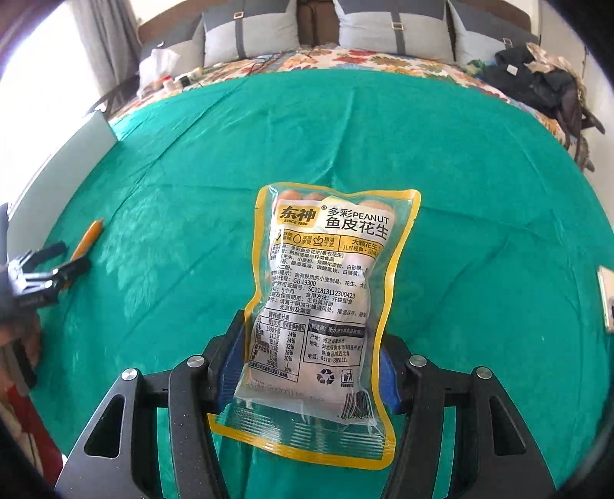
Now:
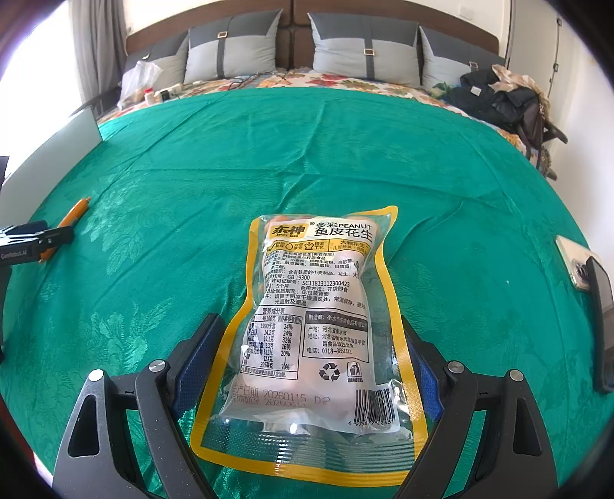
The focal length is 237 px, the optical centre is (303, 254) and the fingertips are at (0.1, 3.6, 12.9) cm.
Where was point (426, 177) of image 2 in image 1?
[472, 196]
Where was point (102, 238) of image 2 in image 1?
[117, 272]
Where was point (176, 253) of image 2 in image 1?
[191, 302]
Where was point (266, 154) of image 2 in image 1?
[288, 165]
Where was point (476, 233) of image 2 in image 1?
[521, 276]
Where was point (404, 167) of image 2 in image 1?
[448, 183]
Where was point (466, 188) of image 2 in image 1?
[515, 210]
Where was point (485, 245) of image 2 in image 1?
[529, 292]
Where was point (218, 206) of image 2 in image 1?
[233, 242]
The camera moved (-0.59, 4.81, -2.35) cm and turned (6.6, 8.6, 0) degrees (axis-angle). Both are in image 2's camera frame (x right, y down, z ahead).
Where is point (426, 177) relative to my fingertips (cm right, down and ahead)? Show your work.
In image 1: (472, 196)
Lens distortion: large, but it mostly cancels out here
Without the rotation = (472, 196) rotated by (-6.6, -8.6, 0) degrees = (421, 228)
Parallax in y = 228 - 177 = 51 px
Pixels from centre = 228 - 254 = -26 px
Depth = (focal length * move down - pixels from centre * move ahead) / parallax = (237 * 4.81 - (-26) * (-2.35)) / 51 = (1139.97 - 61.1) / 51 = 1078.87 / 51 = 21.2 cm
Right of the camera ~ 12.7 cm
Down from the camera ~ -8.0 cm
From the fingertips = (right, down, depth) - fingertips = (12.7, -8.0, 21.2) - (0.1, 3.6, 12.9) = (12.6, -11.6, 8.3) cm
If I closed now, would that point be between the fingertips? no
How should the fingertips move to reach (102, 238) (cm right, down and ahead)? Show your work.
In image 1: (117, 272)
Lens distortion: too large to triangulate
Estimated depth ~ 16.0 cm
Right of the camera ~ -18.7 cm
Down from the camera ~ -1.5 cm
From the fingertips = (right, down, depth) - fingertips = (-18.7, -1.5, 16.0) - (0.1, 3.6, 12.9) = (-18.8, -5.1, 3.1) cm
If I closed now, would that point be between the fingertips? no
